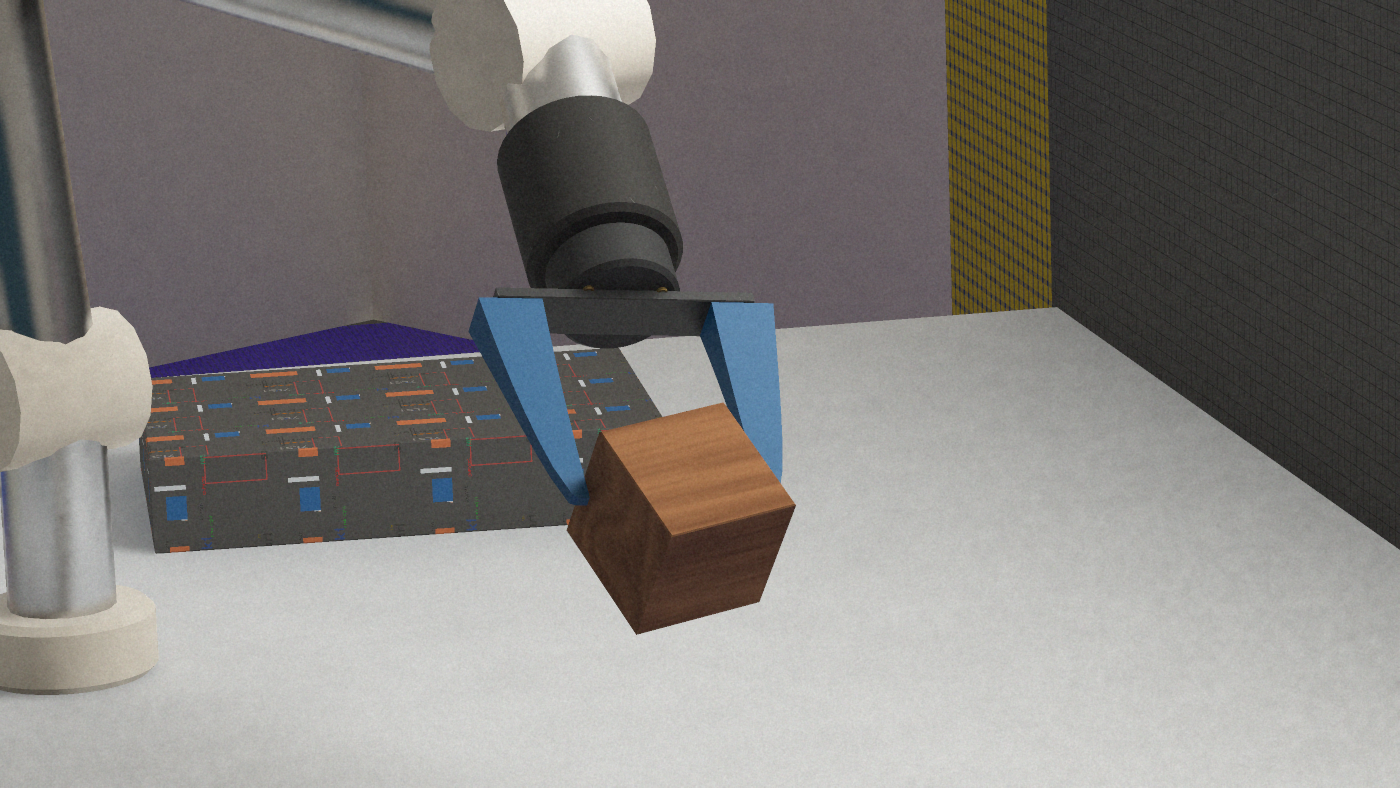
**what's the real distance the spot at 205,283 to the cube located at 680,517
(in m)**
Approx. 5.42 m.

**So is the box located at 363,451 further from the camera than 6 m, would you say? Yes or no?**
No.

**Can you tell how far the cube located at 680,517 is from the camera, in m?**
Approx. 2.08 m.

**What's the spatial distance between the box located at 363,451 and the spot at 515,270, in m?**
Approx. 4.64 m.

**Does the spot at 1024,38 lie farther from the camera than the spot at 732,607? Yes or no?**
Yes.

**So how far away from us is the spot at 515,270 in this picture, in m?**
Approx. 7.40 m.

